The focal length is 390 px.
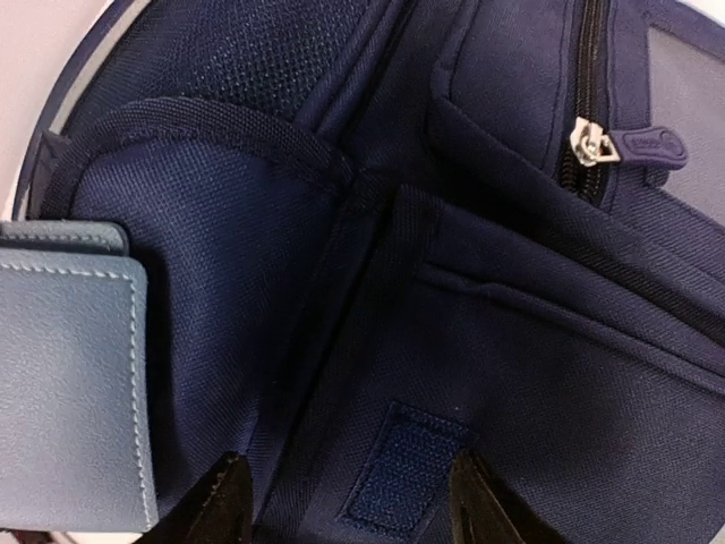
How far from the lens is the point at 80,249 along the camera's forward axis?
69 mm

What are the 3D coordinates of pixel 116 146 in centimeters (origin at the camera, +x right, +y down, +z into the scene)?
(-5.5, -2.9, 7.5)

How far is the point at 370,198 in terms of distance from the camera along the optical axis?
96mm

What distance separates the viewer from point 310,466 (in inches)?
3.71

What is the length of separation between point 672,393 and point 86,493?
150 millimetres

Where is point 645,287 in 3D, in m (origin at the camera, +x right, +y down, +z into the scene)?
(0.075, 0.004, 0.081)

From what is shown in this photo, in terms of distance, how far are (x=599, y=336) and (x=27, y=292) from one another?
5.01 inches

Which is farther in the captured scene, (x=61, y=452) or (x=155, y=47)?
(x=155, y=47)

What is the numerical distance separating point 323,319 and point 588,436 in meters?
0.074

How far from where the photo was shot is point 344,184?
3.78 inches

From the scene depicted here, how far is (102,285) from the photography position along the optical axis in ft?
0.229

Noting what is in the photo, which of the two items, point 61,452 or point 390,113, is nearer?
point 61,452

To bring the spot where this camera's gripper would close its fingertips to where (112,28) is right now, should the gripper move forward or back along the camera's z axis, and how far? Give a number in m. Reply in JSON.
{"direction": "forward", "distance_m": 0.021}

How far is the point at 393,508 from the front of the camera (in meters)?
0.090

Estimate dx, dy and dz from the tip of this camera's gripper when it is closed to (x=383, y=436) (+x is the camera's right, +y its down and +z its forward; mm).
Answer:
(5, -11, -3)

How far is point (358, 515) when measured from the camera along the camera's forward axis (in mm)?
92

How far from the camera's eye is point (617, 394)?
3.05 inches

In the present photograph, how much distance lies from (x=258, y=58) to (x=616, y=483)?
14.6 cm

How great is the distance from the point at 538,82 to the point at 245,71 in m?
0.078

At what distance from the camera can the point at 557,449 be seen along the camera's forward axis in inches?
3.20

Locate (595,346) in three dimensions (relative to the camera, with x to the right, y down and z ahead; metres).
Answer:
(0.057, 0.017, 0.080)

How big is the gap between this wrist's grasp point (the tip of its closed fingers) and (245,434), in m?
0.033

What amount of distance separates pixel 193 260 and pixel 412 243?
50 millimetres

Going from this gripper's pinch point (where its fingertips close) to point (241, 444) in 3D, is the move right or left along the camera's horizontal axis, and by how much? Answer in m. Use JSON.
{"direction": "left", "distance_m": 0.033}
